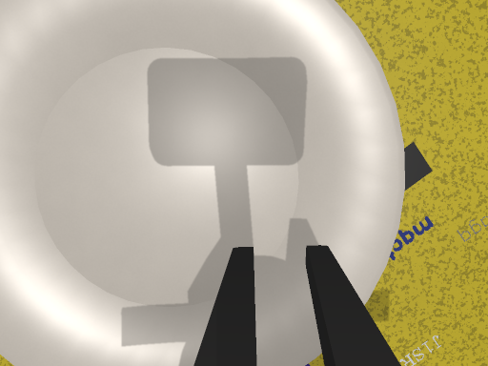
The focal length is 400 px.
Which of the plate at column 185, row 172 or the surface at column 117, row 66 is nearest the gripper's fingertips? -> plate at column 185, row 172
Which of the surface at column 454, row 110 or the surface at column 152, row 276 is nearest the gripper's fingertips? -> surface at column 152, row 276
